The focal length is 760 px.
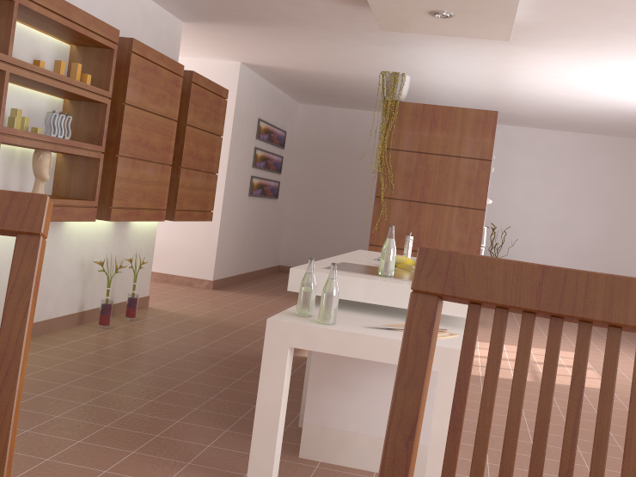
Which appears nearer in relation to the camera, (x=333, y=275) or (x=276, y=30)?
(x=333, y=275)

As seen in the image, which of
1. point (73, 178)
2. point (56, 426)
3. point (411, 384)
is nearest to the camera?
point (411, 384)

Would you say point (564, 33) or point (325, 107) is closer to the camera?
point (564, 33)

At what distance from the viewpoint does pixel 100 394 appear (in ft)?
12.7

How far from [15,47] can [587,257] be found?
8.35 metres

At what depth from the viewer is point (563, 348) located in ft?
24.1

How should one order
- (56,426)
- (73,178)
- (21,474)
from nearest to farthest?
(21,474) → (56,426) → (73,178)

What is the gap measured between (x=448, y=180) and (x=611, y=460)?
9.19 ft

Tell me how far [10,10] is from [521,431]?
3.40 m

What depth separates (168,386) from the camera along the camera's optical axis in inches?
165

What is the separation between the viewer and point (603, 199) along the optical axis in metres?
10.4

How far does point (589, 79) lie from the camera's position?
6.78m

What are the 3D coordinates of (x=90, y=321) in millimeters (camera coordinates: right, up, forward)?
(-1677, -607, 5671)

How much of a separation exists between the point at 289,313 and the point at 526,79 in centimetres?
495

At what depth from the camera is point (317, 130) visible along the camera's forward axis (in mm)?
11129

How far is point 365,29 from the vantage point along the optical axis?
5.96 metres

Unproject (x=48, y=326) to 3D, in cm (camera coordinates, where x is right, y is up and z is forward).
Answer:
(-178, -58, 510)

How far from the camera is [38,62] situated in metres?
3.96

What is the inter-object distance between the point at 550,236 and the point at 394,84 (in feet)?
17.2

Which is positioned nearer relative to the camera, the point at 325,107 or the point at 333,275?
the point at 333,275

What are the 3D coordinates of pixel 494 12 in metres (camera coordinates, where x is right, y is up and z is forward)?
(1.06, 1.36, 4.51)

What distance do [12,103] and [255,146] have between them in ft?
16.7

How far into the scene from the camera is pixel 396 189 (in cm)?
622
